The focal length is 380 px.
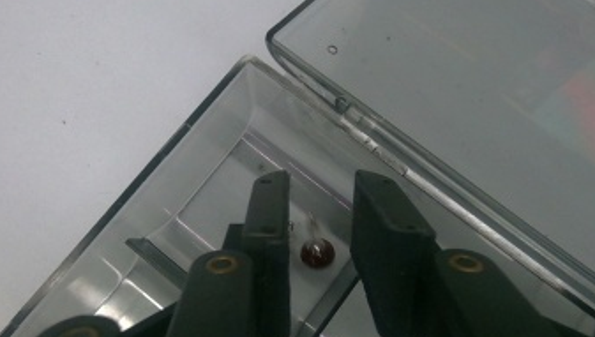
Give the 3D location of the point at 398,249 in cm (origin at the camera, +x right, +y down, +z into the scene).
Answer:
(1.9, 1.5, 7.3)

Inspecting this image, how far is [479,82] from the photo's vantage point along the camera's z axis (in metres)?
0.148

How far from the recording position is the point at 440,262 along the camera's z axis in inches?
2.73

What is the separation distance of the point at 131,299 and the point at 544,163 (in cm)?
15.4

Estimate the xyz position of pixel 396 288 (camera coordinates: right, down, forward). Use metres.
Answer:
(0.019, 0.023, 0.074)

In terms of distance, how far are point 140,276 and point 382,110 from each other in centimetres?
10.4

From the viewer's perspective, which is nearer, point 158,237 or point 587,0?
point 158,237

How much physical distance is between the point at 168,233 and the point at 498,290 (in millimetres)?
103

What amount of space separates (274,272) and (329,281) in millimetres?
60

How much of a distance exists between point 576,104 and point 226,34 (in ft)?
0.442

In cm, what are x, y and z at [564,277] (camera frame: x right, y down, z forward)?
(9.0, 3.7, 13.2)

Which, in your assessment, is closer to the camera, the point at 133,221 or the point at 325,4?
the point at 133,221

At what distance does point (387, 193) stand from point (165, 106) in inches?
3.59

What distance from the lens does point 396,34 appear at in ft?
0.495

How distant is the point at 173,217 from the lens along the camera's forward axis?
0.434 feet

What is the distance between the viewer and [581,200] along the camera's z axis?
141mm

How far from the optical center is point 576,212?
0.140m

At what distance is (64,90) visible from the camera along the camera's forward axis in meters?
0.140

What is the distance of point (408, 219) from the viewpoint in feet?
0.252

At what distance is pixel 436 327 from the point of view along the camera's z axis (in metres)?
0.065
